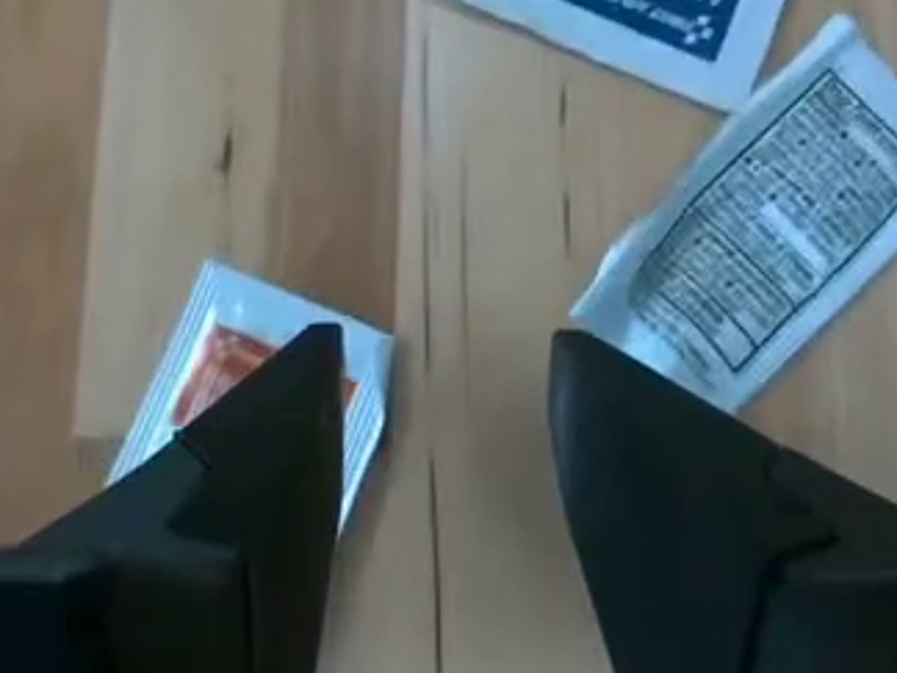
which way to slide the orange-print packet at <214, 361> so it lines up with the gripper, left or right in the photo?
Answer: right
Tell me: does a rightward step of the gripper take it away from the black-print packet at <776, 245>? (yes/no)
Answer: no
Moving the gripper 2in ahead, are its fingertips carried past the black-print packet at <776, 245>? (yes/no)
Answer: yes
